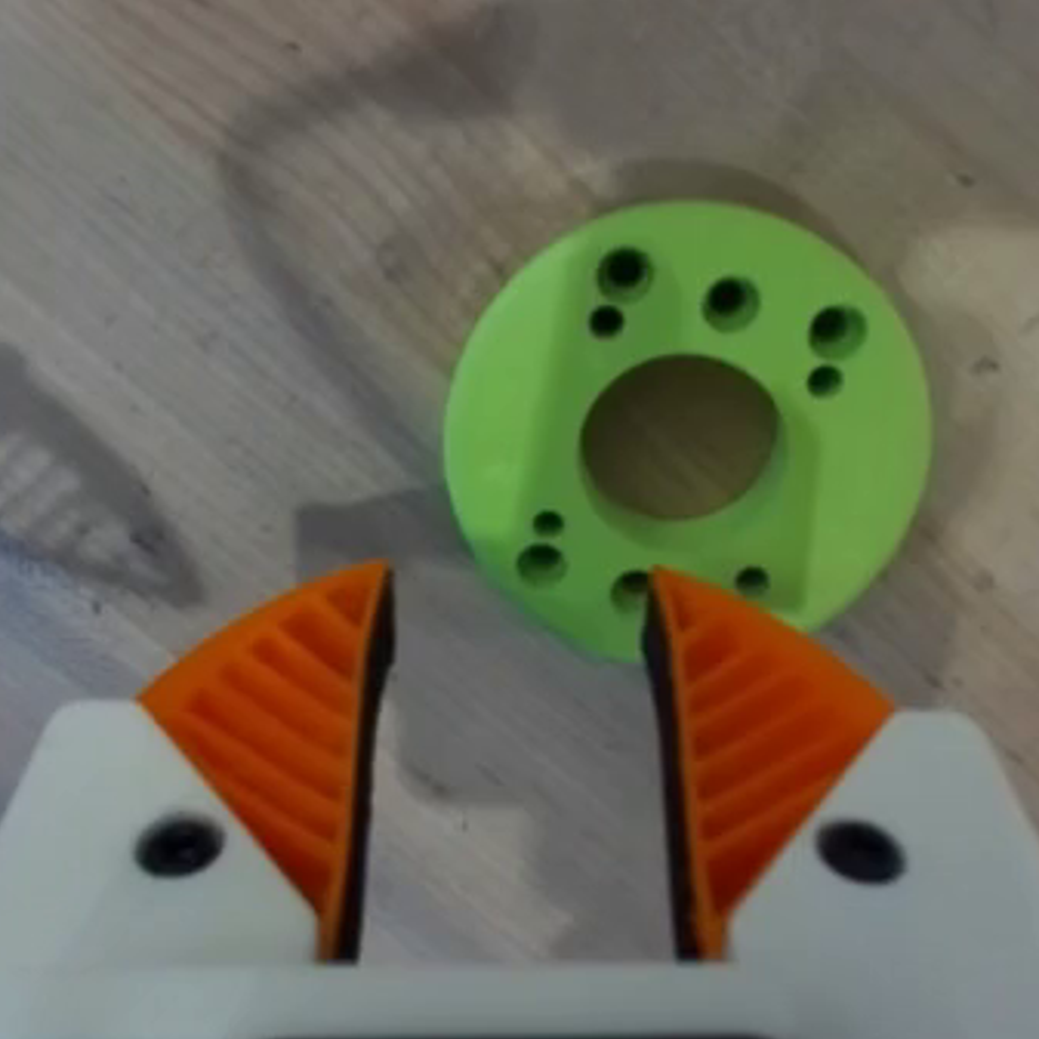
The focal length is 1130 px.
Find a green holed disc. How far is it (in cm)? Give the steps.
Location: (704, 279)
Edges: (448, 463), (922, 383)
Size in pixels = sqrt((922 - 448)**2 + (463 - 383)**2) = 481 px
True size ~ 8.7 cm
Depth = focal length * true size / size in pixels = 1130 * 8.7 / 481 = 20.4 cm
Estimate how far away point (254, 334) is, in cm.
22.5
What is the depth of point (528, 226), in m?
0.21
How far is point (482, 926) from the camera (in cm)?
28.1
